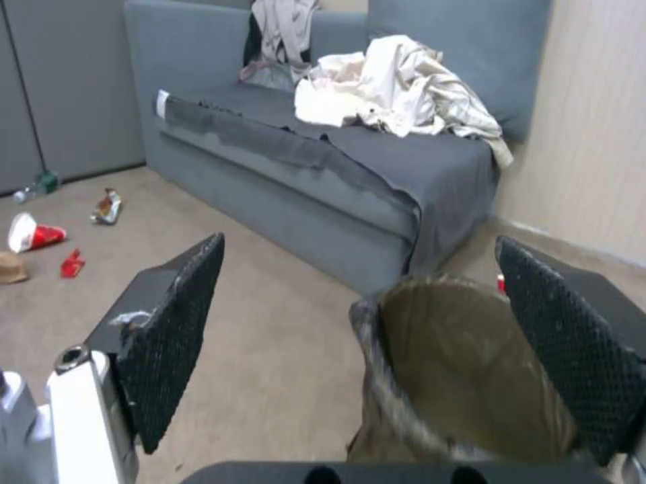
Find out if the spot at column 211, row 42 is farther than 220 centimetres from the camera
no
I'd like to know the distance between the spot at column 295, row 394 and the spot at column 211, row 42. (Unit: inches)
Close to 54.2 inches.
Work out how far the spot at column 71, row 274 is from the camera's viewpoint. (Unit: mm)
890 millimetres.
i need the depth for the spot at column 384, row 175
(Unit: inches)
About 28.8 inches from the camera.
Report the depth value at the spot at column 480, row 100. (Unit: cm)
Roughly 110.8 centimetres from the viewpoint.
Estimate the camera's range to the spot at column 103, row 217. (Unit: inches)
It's about 45.1 inches away.
